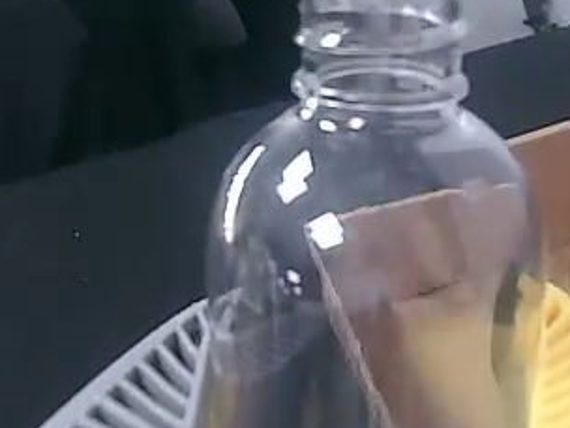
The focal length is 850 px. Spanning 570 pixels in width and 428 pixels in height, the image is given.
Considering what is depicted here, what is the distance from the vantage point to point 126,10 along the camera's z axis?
2.031 ft

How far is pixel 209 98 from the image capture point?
0.684 m

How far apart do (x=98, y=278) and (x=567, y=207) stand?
20.6 centimetres

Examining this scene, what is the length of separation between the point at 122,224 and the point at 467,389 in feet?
1.105

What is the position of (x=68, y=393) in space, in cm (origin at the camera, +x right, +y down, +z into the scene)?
(-8.0, 6.6, 33.2)

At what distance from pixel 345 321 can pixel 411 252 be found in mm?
11

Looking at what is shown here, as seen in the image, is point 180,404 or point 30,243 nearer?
point 180,404

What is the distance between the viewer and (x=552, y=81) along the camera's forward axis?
0.460m

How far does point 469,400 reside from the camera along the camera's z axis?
100 millimetres

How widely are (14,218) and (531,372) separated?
1.254 feet

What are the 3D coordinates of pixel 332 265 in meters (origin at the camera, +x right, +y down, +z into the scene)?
(0.005, 0.006, 0.096)

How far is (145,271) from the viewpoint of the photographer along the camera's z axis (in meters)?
0.387

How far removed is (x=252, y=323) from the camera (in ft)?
0.339

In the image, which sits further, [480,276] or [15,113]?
[15,113]

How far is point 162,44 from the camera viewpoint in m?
0.639

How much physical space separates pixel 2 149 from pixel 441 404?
0.584 metres

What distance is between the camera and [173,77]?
0.655 meters

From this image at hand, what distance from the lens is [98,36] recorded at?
62.2cm

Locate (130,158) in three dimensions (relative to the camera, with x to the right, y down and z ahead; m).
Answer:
(-0.084, -0.031, 0.476)

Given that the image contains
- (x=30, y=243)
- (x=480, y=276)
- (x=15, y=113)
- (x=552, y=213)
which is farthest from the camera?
(x=15, y=113)

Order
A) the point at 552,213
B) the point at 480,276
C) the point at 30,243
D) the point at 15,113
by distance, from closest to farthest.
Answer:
1. the point at 480,276
2. the point at 552,213
3. the point at 30,243
4. the point at 15,113
